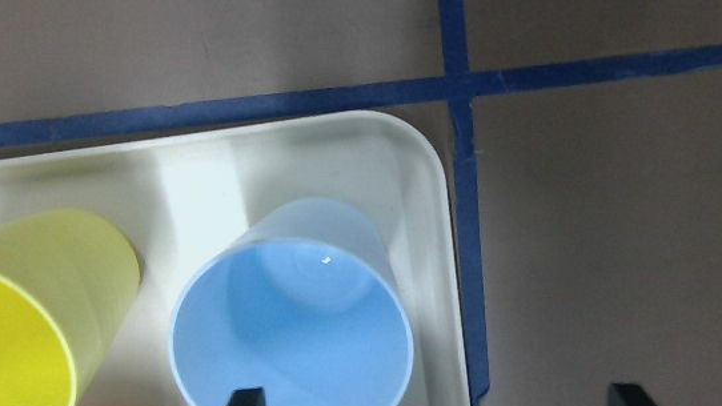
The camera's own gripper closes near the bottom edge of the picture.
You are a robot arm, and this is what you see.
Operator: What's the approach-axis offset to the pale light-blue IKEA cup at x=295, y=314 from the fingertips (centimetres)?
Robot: Around 10.9 centimetres to go.
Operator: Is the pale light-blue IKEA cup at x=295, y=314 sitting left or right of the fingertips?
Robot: Left, as far as I can tell.
